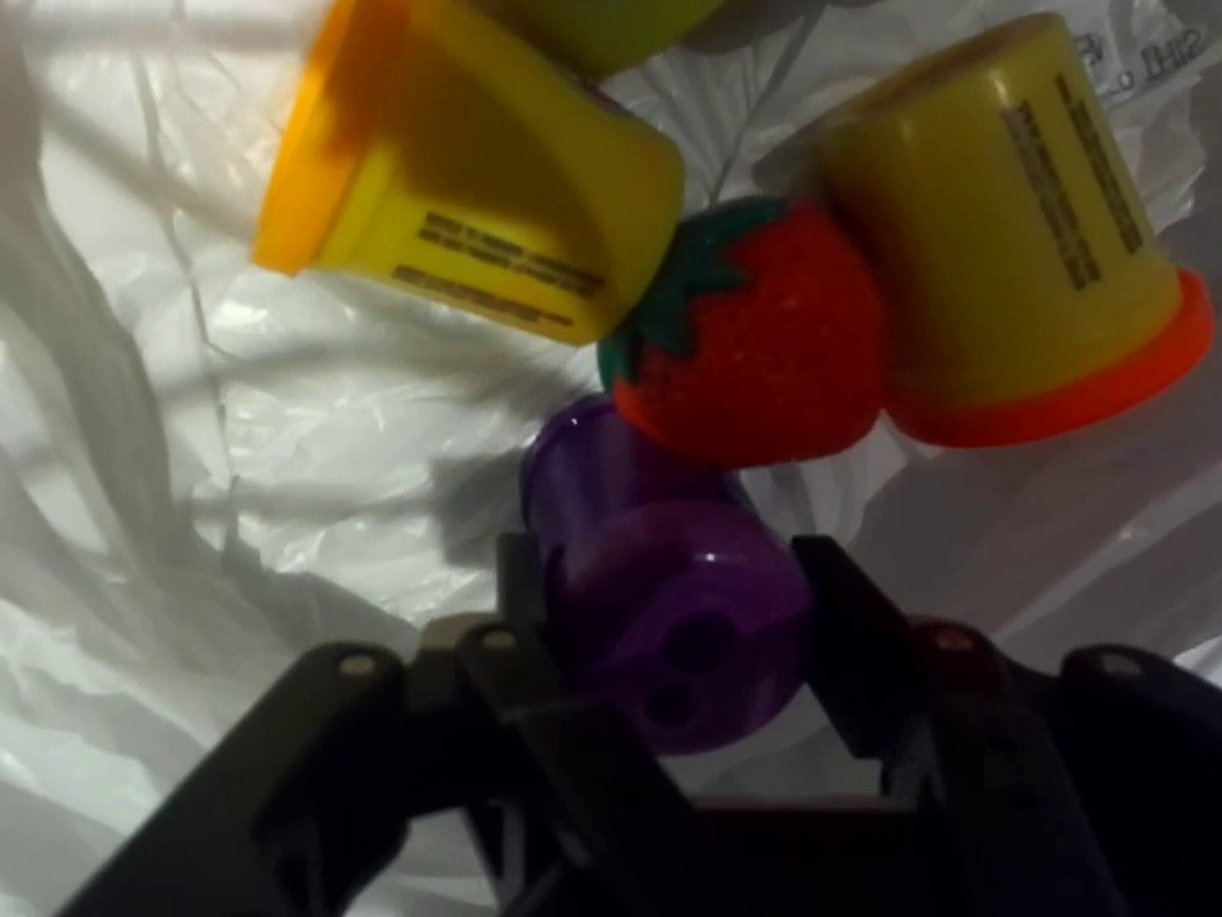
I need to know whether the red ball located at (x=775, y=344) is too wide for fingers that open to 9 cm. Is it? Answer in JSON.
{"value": false}
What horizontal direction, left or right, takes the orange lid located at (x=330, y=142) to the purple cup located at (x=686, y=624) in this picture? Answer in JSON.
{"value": "right"}
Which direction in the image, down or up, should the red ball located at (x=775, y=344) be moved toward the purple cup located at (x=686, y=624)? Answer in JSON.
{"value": "down"}
